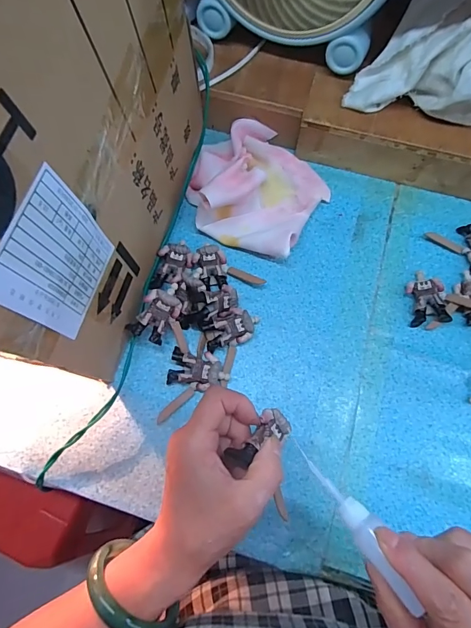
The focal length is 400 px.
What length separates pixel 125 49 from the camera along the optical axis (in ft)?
0.85

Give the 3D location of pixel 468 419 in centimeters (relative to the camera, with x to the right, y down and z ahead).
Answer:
(22.7, 10.2, 38.5)

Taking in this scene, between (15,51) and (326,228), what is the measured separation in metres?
0.34

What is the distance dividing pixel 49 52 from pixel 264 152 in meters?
0.27

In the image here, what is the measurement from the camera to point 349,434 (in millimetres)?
383

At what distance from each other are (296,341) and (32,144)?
0.951ft

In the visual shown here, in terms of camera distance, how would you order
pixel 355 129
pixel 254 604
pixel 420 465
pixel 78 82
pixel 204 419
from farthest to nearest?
1. pixel 355 129
2. pixel 420 465
3. pixel 254 604
4. pixel 204 419
5. pixel 78 82

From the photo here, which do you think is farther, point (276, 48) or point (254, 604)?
point (276, 48)

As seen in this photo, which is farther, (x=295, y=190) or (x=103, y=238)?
(x=295, y=190)

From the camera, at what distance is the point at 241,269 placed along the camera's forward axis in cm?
43.3

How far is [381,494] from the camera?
1.206ft

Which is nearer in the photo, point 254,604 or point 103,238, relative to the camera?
point 103,238

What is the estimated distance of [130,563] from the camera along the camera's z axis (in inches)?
10.70

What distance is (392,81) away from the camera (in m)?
0.41

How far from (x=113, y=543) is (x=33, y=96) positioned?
12.00 inches

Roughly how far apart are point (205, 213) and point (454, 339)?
0.968ft

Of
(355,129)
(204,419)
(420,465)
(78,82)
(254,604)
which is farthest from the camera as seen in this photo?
(355,129)

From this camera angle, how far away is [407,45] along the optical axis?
388mm

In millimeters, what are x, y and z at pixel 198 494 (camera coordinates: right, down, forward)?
(-23, 115, 257)

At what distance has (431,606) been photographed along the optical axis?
0.20 m

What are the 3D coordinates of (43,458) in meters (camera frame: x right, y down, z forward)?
(-0.181, 0.136, 0.380)

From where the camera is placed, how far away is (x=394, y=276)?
42.9 cm

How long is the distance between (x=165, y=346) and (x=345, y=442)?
0.20 m
